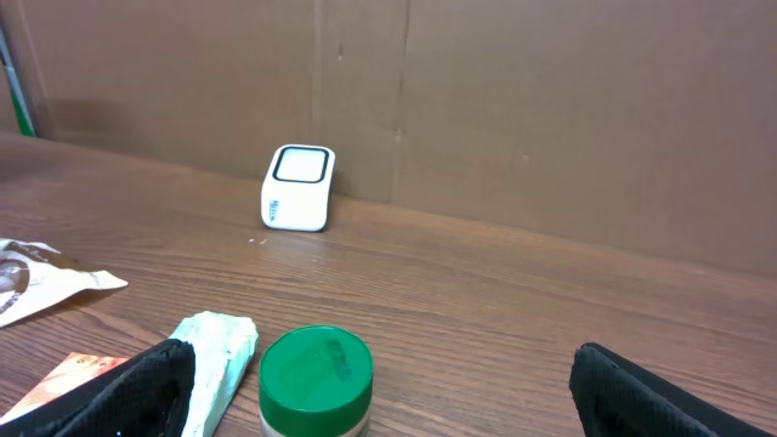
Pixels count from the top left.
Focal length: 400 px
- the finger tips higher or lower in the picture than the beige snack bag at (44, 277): lower
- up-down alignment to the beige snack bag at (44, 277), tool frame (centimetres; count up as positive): -13
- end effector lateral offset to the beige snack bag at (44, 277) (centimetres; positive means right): -32
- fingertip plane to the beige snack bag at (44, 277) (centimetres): 23
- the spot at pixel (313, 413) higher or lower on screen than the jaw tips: lower
